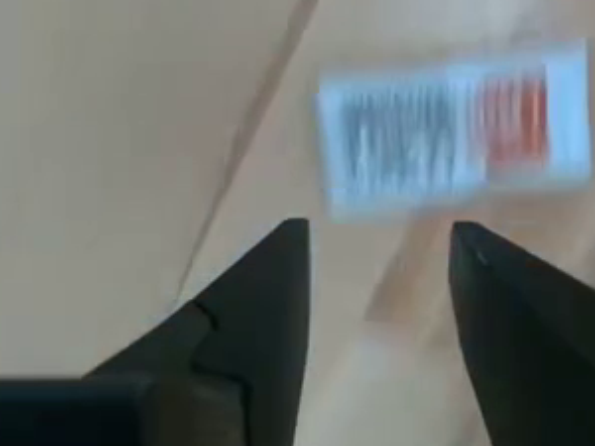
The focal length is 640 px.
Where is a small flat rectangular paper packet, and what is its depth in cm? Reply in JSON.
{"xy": [455, 133], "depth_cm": 15.2}
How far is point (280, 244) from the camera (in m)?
0.09
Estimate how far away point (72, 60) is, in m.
0.14
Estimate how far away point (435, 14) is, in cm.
14.7
